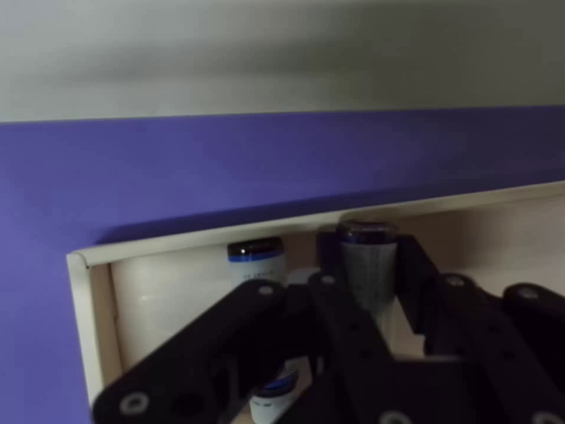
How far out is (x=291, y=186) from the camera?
200 mm

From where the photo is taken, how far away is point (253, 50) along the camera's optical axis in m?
0.20

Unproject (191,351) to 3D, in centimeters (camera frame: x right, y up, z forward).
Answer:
(-2.0, -3.1, 9.5)

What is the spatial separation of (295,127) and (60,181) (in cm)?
10.5

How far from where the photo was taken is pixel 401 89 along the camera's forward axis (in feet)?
0.68

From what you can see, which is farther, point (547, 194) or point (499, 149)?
point (499, 149)

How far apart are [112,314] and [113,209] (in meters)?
0.05

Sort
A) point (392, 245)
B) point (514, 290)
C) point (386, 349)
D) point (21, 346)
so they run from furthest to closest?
point (21, 346) → point (392, 245) → point (514, 290) → point (386, 349)

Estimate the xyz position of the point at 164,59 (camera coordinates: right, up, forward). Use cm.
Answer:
(-5.2, 6.7, 19.1)

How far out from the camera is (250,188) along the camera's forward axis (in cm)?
19.8

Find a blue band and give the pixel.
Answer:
[256, 257]

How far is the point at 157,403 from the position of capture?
0.266 feet

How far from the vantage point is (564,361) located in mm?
108

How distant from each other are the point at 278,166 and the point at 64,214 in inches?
3.76

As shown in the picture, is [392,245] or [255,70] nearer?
[392,245]

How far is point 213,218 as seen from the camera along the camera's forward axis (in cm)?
19.6

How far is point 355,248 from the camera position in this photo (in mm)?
156

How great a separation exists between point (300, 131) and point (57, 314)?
0.13 m
